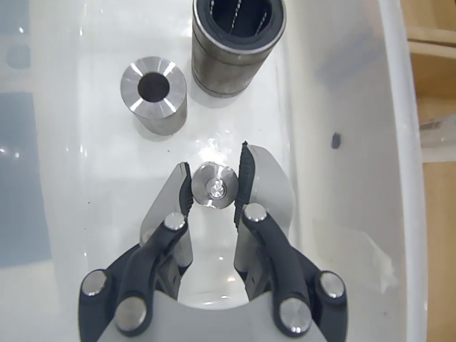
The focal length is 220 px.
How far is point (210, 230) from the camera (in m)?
0.178
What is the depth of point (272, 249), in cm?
7.5
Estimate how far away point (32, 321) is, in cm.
15.9
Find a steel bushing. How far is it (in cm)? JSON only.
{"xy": [154, 101], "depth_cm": 13.3}
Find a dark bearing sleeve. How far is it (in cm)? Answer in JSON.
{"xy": [231, 50], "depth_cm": 11.3}
